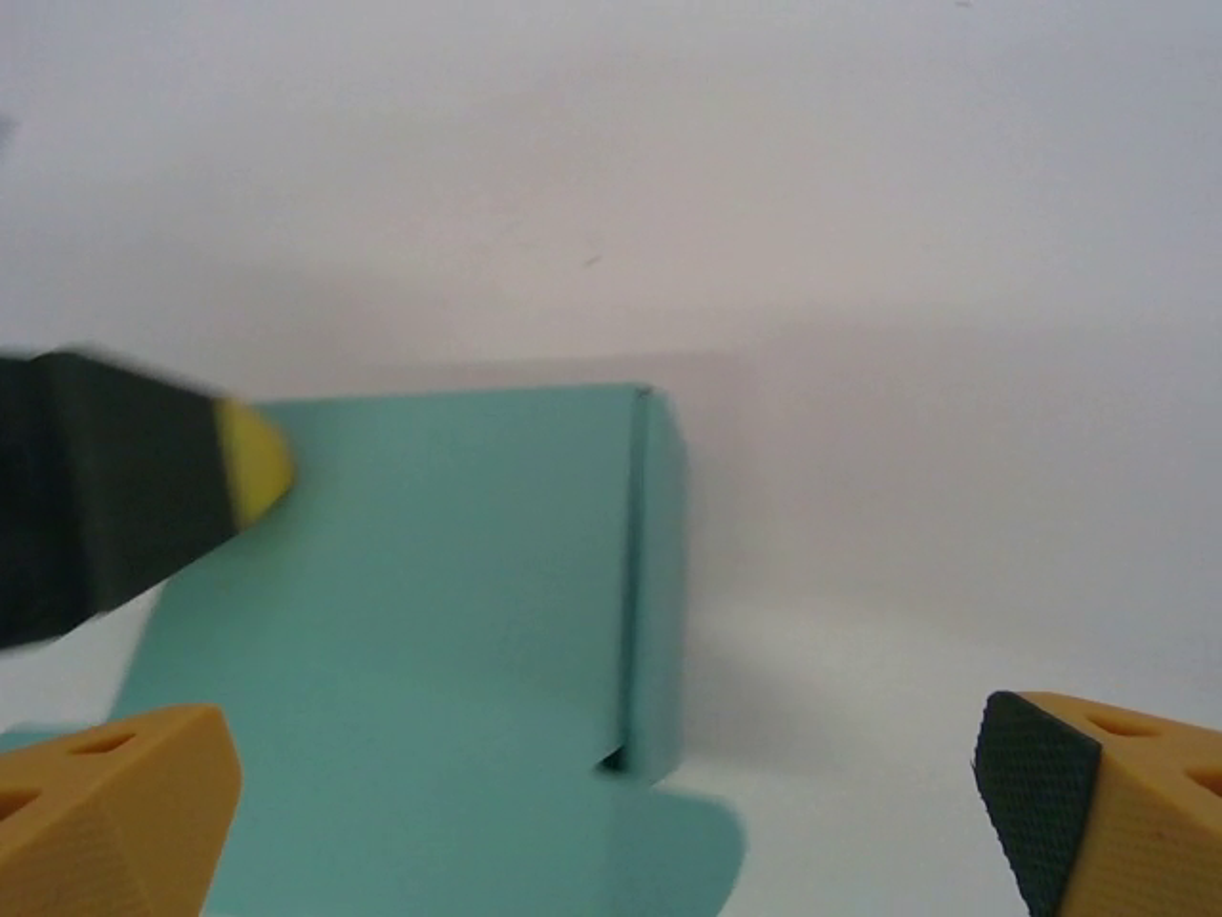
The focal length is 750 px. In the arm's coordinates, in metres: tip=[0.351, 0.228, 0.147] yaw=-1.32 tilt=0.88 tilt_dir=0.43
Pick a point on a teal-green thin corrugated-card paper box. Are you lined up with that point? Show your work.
Teal-green thin corrugated-card paper box: pixel (434, 648)
Going straight down, the gripper lands at: (720, 761)
Gap right in the picture ≈ -0.064 m
Gap up in the picture ≈ 0.025 m
Picture right, in the arm's axes = (cos(yaw), sin(yaw)) = (cos(-1.32), sin(-1.32)) = (0.248, -0.969)
Picture up, in the arm's axes = (-sin(yaw), cos(yaw)) = (0.969, 0.248)
Move = gap right × picture right + gap up × picture up = -0.064 × (0.248, -0.969) + 0.025 × (0.969, 0.248) = (0.008, 0.068) m
New position = tip + move = (0.351, 0.228) + (0.008, 0.068) = (0.359, 0.296) m
Length of the move = √(0.008² + 0.068²) = 0.068 m
Lined up (within 0.02 m)? 0.068 ≥ 0.02, so no
